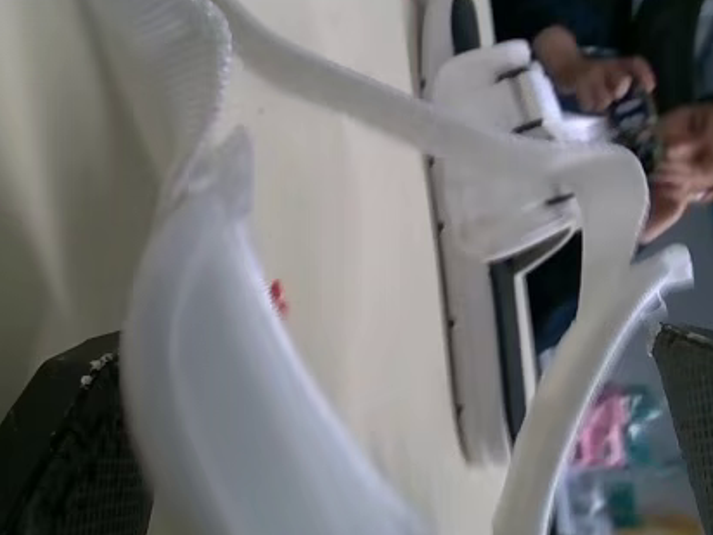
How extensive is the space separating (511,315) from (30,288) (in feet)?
1.02

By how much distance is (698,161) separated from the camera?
3.413ft

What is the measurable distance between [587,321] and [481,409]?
247mm

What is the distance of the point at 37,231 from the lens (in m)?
0.11

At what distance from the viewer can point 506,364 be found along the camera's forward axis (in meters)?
0.38

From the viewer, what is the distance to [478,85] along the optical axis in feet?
1.24

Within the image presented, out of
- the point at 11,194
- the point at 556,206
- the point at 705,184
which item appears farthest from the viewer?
the point at 705,184

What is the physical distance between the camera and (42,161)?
111 mm

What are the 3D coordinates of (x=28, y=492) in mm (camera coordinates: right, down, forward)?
(-28, 19, 57)

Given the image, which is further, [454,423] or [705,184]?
[705,184]

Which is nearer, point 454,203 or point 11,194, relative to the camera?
point 11,194

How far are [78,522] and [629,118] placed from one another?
1.02m

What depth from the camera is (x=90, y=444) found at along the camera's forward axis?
68 millimetres

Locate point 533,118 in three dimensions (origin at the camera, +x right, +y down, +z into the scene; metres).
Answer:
(0.096, -0.080, 0.369)

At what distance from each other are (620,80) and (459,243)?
2.335 ft

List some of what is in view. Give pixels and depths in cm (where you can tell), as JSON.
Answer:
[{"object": "strap", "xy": [251, 447]}, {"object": "person", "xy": [703, 156], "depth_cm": 104.0}]

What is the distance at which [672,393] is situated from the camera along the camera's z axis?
9.7 centimetres

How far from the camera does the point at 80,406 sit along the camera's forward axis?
0.218 feet
